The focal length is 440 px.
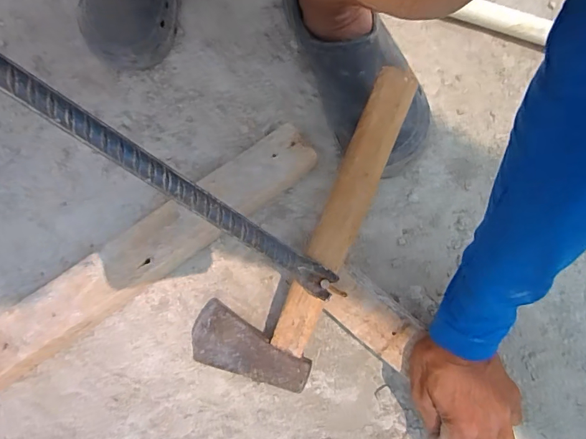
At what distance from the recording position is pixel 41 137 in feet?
1.785

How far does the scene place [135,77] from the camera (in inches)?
22.09

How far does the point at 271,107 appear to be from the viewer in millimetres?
544

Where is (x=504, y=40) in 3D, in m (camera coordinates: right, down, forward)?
(0.259, -0.217, 0.540)

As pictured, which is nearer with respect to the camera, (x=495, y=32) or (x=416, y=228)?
(x=416, y=228)

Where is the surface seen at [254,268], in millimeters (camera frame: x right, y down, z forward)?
(-42, 55, 487)

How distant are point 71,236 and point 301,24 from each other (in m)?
0.352

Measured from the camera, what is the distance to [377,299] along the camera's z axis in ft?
1.417

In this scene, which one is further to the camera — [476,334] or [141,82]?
[141,82]

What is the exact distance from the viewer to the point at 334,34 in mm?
473

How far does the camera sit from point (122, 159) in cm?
33.7

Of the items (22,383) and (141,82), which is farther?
(141,82)

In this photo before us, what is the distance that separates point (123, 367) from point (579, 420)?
1.576 ft

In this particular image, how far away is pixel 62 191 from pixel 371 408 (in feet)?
1.401

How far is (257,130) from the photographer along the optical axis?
53.5 centimetres

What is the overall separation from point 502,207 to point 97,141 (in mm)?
285

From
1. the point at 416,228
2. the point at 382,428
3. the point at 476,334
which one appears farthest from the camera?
the point at 416,228

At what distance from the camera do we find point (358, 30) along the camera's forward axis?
474 millimetres

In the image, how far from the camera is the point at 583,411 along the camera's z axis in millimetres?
424

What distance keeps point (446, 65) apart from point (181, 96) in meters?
0.325

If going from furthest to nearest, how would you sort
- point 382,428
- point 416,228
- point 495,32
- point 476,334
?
point 495,32 → point 416,228 → point 382,428 → point 476,334

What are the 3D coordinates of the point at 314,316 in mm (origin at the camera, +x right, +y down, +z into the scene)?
(21, 94, 414)

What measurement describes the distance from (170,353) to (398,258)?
0.269m
